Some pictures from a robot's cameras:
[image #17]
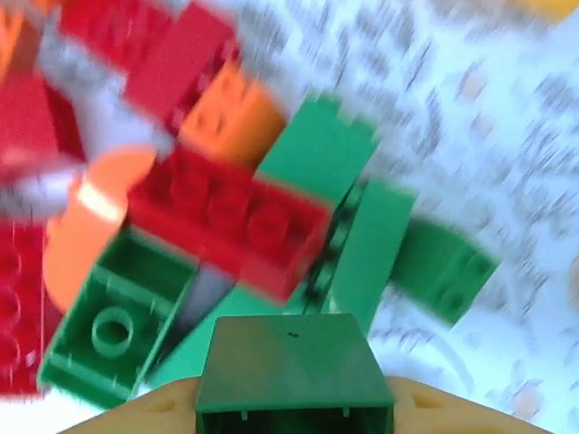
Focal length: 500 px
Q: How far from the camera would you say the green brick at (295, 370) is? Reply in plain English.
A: Estimated at 8.2 cm.
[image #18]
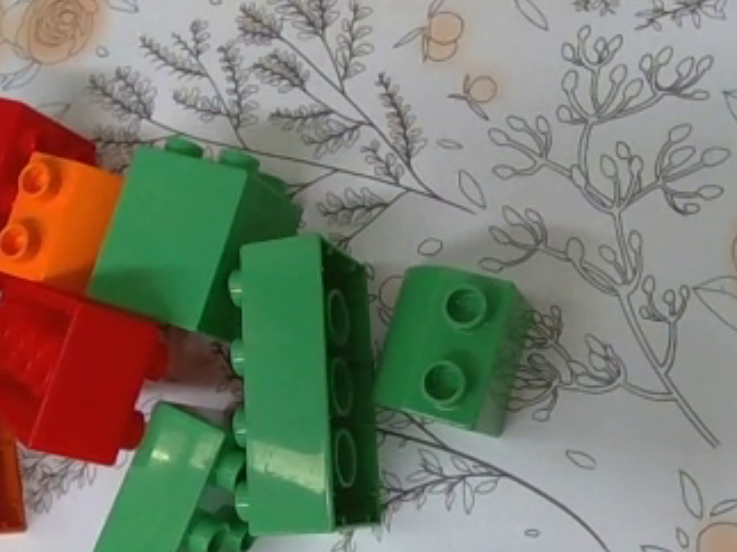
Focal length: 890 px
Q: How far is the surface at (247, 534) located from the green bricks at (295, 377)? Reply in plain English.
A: It's about 4.6 cm.
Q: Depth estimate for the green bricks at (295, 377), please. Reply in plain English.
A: The camera is 18.8 cm from the green bricks at (295, 377).
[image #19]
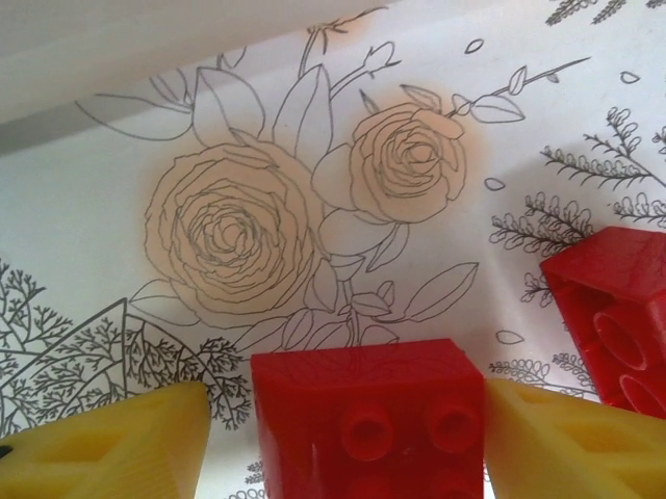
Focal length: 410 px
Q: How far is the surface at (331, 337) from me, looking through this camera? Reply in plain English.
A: That's 9.5 cm.
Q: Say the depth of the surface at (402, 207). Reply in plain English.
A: About 9.1 cm from the camera.
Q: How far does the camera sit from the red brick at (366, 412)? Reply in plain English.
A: Somewhere near 7.3 cm.
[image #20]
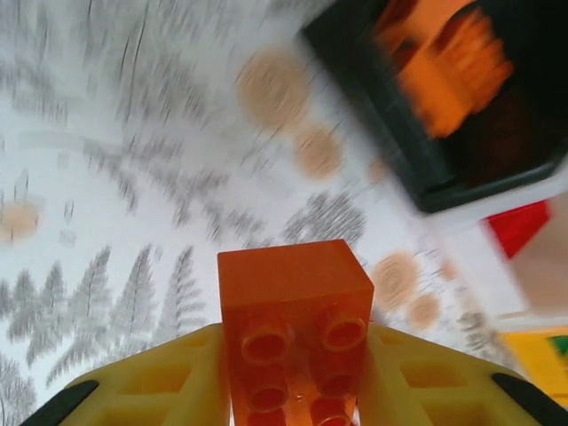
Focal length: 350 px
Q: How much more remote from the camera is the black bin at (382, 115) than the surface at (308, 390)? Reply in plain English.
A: I'd say 8.2 cm.
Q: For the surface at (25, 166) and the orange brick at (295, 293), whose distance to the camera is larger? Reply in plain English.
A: the surface at (25, 166)
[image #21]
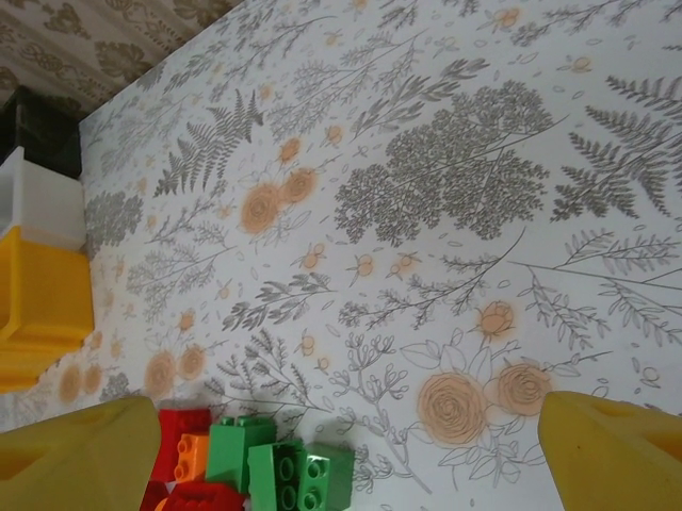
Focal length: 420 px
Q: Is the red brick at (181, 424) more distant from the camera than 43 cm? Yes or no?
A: no
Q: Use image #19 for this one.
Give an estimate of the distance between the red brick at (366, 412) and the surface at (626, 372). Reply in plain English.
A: approx 5.6 cm
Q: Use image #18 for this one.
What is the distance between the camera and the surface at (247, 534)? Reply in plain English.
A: Roughly 20.7 cm from the viewpoint.
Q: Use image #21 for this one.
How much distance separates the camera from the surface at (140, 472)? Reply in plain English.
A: 8.6 cm from the camera.
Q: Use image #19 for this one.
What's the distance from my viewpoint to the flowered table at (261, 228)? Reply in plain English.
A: Looks like 9.0 cm.
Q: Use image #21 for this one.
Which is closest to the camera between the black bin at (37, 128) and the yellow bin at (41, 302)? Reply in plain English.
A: The yellow bin is closest.
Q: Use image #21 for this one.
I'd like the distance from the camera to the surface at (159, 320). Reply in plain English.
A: That's 38.7 cm.
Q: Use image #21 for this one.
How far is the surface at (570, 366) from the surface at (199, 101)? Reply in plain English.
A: Somewhere around 42.8 cm.
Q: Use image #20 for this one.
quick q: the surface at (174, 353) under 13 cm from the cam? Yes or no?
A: yes
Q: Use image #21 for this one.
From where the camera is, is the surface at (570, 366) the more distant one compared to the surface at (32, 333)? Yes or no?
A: no
